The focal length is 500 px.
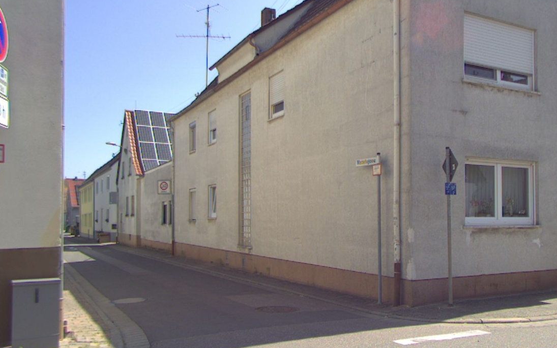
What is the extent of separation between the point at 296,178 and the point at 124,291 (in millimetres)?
4685

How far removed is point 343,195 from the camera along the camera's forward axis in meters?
10.5

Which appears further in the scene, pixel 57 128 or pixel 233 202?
pixel 233 202

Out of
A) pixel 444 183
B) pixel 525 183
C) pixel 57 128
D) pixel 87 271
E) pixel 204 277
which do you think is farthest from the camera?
pixel 87 271

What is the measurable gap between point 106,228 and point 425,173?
3821cm

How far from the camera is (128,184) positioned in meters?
34.2

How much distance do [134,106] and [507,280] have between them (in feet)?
102

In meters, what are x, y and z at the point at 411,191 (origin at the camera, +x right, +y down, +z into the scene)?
(2.38, 0.29, 8.81)

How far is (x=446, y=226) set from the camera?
9.12 m

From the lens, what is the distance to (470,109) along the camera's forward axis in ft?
31.2

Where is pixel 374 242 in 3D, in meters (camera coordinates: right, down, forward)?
(1.79, 1.23, 9.19)

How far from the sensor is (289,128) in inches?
507

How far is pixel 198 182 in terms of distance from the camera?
64.9ft

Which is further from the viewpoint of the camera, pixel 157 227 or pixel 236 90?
pixel 157 227

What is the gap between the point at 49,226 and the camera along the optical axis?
639 centimetres

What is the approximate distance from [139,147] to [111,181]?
34.4 feet

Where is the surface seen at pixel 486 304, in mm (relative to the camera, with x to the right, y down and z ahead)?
(3575, 2147, 8290)

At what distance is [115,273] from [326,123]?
7762 mm

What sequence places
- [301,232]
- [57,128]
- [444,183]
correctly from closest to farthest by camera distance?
[57,128]
[444,183]
[301,232]

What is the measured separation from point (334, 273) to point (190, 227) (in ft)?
36.1

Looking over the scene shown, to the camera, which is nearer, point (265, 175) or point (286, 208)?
point (286, 208)

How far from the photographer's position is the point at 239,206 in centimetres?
1615

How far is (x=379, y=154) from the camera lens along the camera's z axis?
9.45 metres
